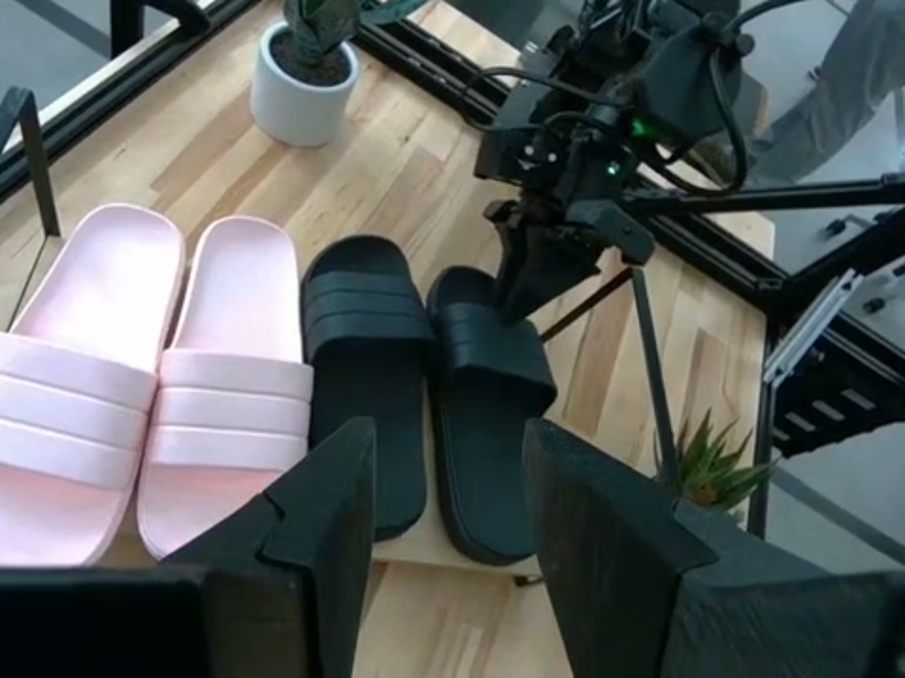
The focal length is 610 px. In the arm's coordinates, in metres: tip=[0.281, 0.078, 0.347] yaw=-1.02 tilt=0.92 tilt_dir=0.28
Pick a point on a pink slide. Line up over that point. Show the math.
Pink slide: at (48, 432)
Spot straight below the gripper: (238, 629)
Error right in the picture ≈ -0.124 m
Error up in the picture ≈ 0.086 m
Picture right, in the arm's axes = (cos(yaw), sin(yaw)) = (cos(-1.02), sin(-1.02)) = (0.523, -0.852)
Picture up, in the arm's axes = (-sin(yaw), cos(yaw)) = (0.852, 0.523)
Move = error right × picture right + error up × picture up = -0.124 × (0.523, -0.852) + 0.086 × (0.852, 0.523) = (0.008, 0.151) m
Target = tip + move = (0.281, 0.078) + (0.008, 0.151) = (0.289, 0.229) m
Distance to move = √(0.008² + 0.151²) = 0.151 m
Lined up before moving (within 0.02 m)? 0.151 ≥ 0.02, so no
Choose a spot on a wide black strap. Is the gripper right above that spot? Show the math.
Wide black strap: at (361, 307)
Spot straight below the gripper: (238, 629)
Error right in the picture ≈ 0.047 m
Error up in the picture ≈ 0.205 m
Picture right, in the arm's axes = (cos(yaw), sin(yaw)) = (cos(-1.02), sin(-1.02)) = (0.523, -0.852)
Picture up, in the arm's axes = (-sin(yaw), cos(yaw)) = (0.852, 0.523)
Move = error right × picture right + error up × picture up = 0.047 × (0.523, -0.852) + 0.205 × (0.852, 0.523) = (0.199, 0.067) m
Target = tip + move = (0.281, 0.078) + (0.199, 0.067) = (0.480, 0.145) m
Distance to move = √(0.199² + 0.067²) = 0.210 m
Lined up (within 0.02 m)? 0.210 ≥ 0.02, so no
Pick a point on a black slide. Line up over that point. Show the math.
Black slide: at (491, 383)
Spot straight below the gripper: (238, 629)
Error right in the picture ≈ 0.153 m
Error up in the picture ≈ 0.167 m
Picture right, in the arm's axes = (cos(yaw), sin(yaw)) = (cos(-1.02), sin(-1.02)) = (0.523, -0.852)
Picture up, in the arm's axes = (-sin(yaw), cos(yaw)) = (0.852, 0.523)
Move = error right × picture right + error up × picture up = 0.153 × (0.523, -0.852) + 0.167 × (0.852, 0.523) = (0.222, -0.043) m
Target = tip + move = (0.281, 0.078) + (0.222, -0.043) = (0.503, 0.035) m
Distance to move = √(0.222² + (-0.043)²) = 0.226 m
Lined up before moving (within 0.02 m)? 0.226 ≥ 0.02, so no
